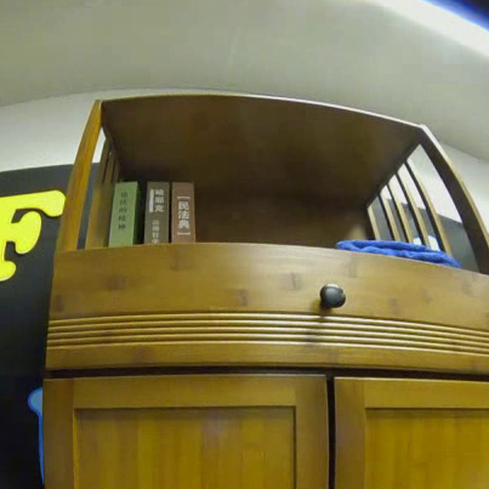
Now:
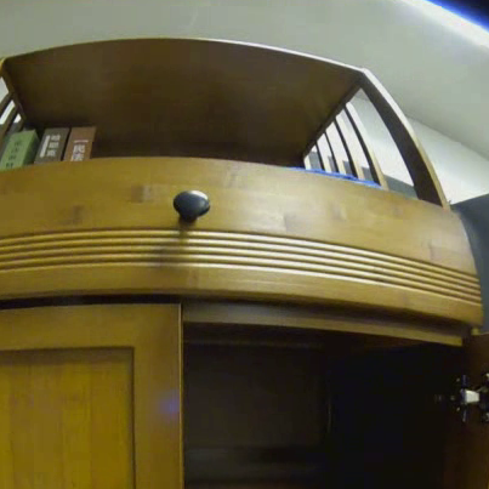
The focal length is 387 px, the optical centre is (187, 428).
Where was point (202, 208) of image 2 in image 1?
[339, 298]
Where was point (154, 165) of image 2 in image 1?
[290, 253]
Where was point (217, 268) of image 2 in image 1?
[351, 347]
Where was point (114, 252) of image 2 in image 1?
[278, 333]
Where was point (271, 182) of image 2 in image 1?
[378, 270]
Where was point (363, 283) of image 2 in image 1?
[446, 353]
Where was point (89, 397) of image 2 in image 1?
[264, 443]
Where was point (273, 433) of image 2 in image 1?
hidden
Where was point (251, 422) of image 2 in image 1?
hidden
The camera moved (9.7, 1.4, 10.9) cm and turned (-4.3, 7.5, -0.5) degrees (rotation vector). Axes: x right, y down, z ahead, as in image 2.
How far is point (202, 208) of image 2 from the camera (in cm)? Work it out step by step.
Same point in image 1: (339, 298)
Lens distortion: too large to triangulate
Estimated depth ≈ 24.2 cm
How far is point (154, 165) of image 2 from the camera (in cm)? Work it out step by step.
Same point in image 1: (290, 253)
Lens distortion: too large to triangulate
Estimated depth ≈ 25.7 cm
